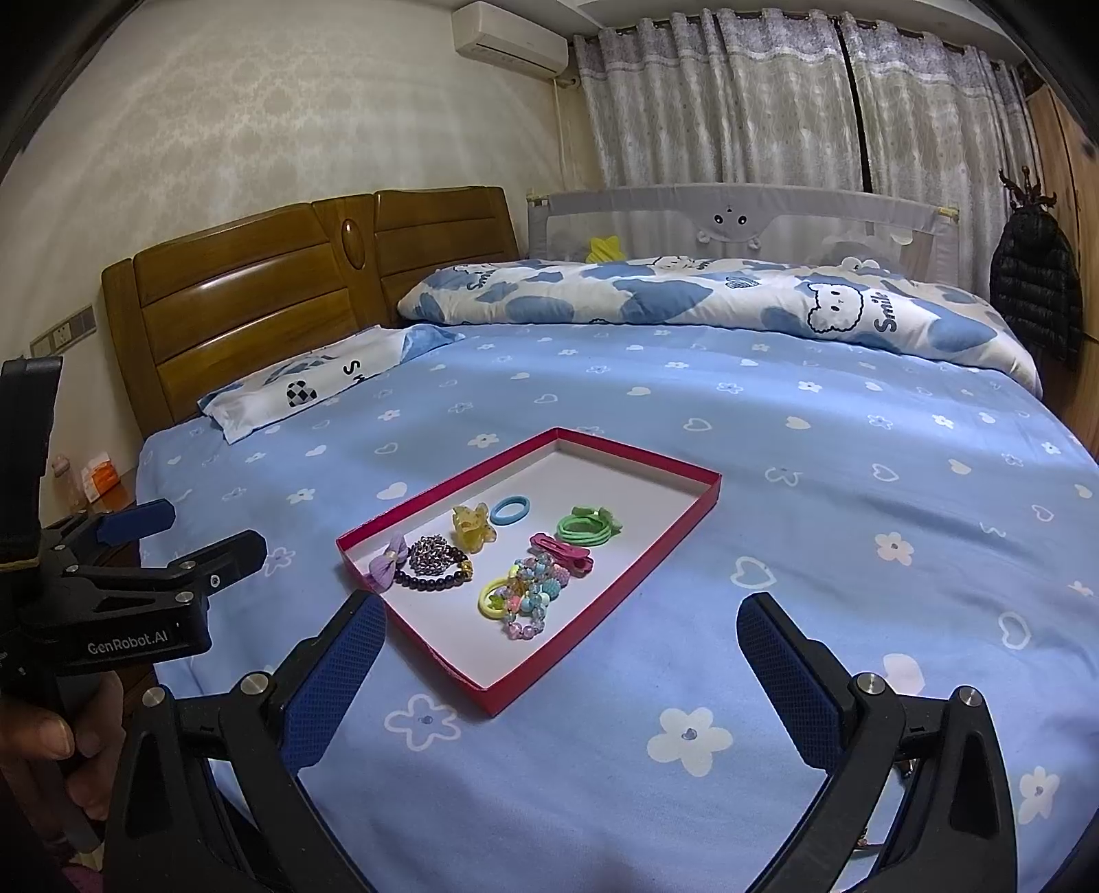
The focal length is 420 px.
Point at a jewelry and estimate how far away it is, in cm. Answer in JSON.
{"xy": [585, 528], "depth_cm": 36.2}
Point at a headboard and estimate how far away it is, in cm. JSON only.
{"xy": [310, 292], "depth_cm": 111.9}
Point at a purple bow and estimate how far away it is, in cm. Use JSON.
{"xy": [383, 565], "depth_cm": 30.7}
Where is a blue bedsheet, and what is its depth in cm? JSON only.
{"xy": [913, 507], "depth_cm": 31.4}
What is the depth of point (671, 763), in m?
0.17
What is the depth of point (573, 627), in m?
0.24
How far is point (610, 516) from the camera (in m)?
0.35
